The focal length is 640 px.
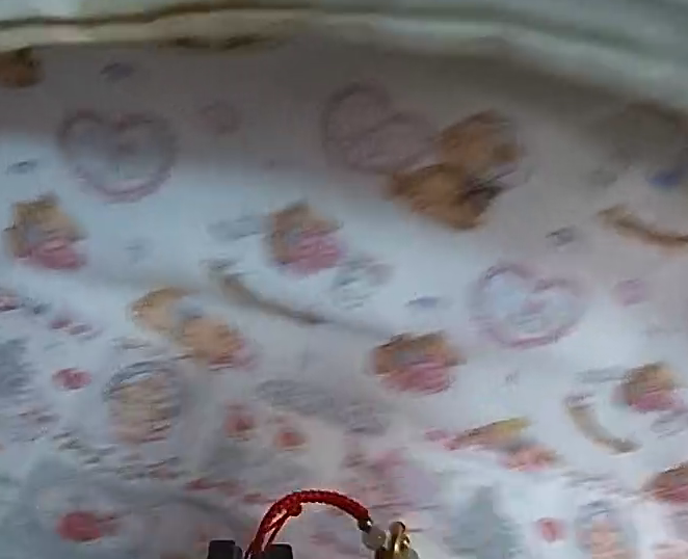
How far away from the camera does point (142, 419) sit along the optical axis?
19.0cm

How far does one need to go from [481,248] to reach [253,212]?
6.7cm

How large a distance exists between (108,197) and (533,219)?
0.410ft

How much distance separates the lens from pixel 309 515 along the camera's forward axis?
178 millimetres

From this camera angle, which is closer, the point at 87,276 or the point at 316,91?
the point at 316,91

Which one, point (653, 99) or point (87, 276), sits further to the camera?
point (87, 276)

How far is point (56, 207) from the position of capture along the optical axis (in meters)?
0.188

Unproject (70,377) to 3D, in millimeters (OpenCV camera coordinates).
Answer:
(-90, 31, 195)

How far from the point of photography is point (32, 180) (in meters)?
0.182

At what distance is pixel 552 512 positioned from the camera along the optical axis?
0.689ft

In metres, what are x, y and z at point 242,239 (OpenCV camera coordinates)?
(-0.030, -0.012, 0.191)

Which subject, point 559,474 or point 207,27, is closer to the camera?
point 207,27

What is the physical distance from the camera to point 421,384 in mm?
218

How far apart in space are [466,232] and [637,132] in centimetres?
5.8

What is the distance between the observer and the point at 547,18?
86 mm

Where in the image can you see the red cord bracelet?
(327,535)

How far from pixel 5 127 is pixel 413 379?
15.7 cm

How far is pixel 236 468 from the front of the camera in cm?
18.4
